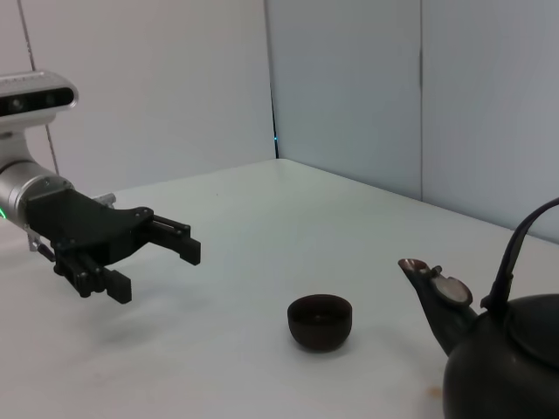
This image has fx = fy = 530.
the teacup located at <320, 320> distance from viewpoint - 43.4 cm
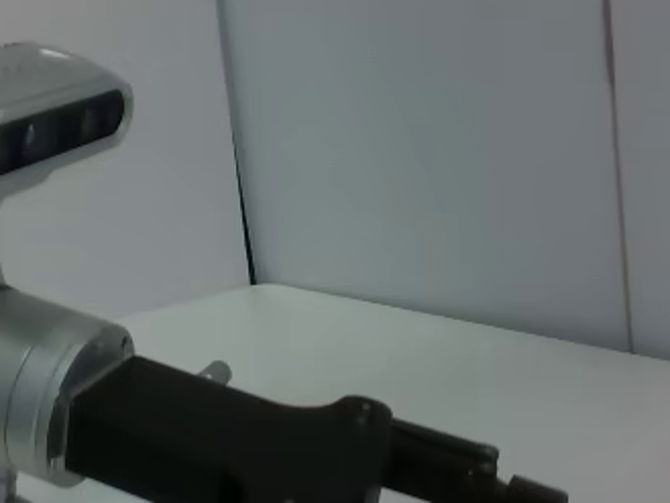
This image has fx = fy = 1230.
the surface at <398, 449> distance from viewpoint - 39.9 cm
